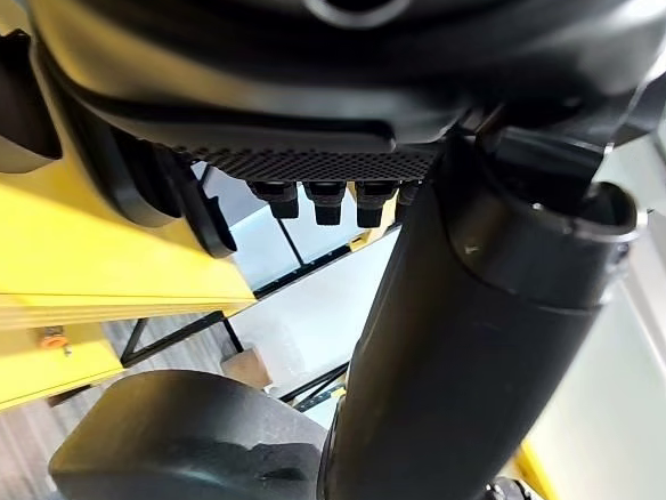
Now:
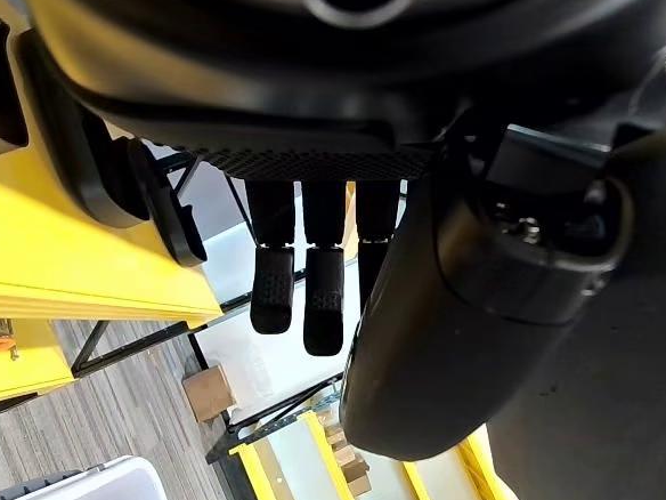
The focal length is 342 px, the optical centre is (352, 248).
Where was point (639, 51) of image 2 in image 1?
on the gripper
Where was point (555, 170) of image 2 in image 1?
on the gripper
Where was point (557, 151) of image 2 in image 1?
on the gripper
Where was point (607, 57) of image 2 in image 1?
on the gripper
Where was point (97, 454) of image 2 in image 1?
hidden
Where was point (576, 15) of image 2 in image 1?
on the gripper
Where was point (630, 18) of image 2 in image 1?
on the gripper
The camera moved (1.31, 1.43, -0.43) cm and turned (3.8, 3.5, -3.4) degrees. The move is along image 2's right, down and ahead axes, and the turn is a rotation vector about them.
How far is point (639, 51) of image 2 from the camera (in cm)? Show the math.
In image 1: it moves with the camera, so can't triangulate
Estimated depth ≈ 4.8 cm
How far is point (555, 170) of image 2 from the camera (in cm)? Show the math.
In image 1: it moves with the camera, so can't triangulate
Estimated depth ≈ 5.6 cm
